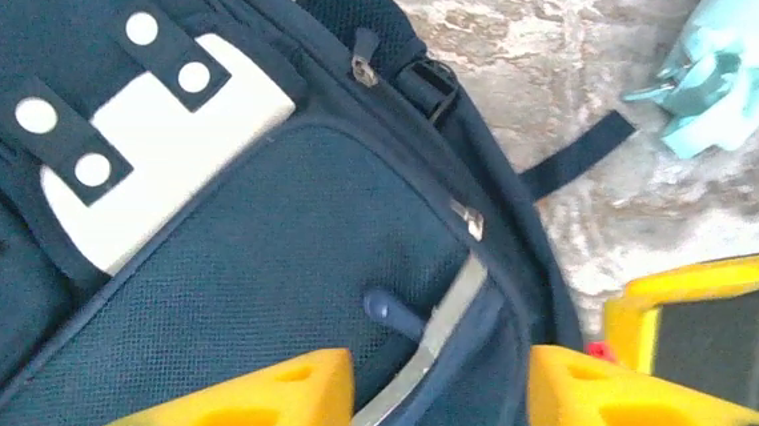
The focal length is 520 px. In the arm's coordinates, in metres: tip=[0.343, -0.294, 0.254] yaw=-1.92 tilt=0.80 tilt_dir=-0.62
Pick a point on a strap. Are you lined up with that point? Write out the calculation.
Strap: pixel (573, 160)
Spot straight below the gripper: (331, 359)
Gap right in the image ≈ 0.163 m
Gap up in the image ≈ 0.137 m
Image right, in the arm's axes = (cos(yaw), sin(yaw)) = (cos(-1.92), sin(-1.92)) = (-0.342, -0.940)
Image up, in the arm's axes = (-sin(yaw), cos(yaw)) = (0.940, -0.342)
Move = gap right * image right + gap up * image up = 0.163 * (-0.342, -0.940) + 0.137 * (0.940, -0.342) = (0.073, -0.200) m
Target = tip + move = (0.343, -0.294) + (0.073, -0.200) = (0.416, -0.494) m
Length of the move = sqrt(0.073^2 + (-0.200)^2) = 0.213 m
Lined up (within 0.02 m)? 0.213 >= 0.02, so no
